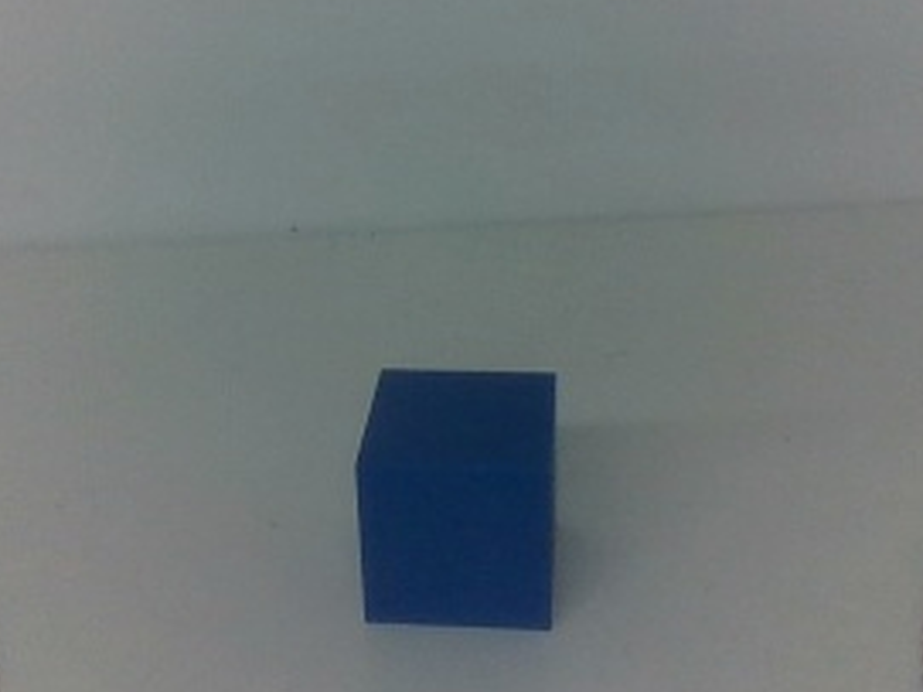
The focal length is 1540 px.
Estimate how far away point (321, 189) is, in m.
0.63
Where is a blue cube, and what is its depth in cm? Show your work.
Location: (461, 499)
Endpoints: (452, 624), (459, 372)
Size in the image = sqrt((459 - 452)^2 + (624 - 372)^2) = 252 px
Real size: about 6.8 cm
Distance = focal length * real size / size in the image = 1540 * 6.8 / 252 = 41.6 cm
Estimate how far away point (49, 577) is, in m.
0.44
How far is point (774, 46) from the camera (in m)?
0.61
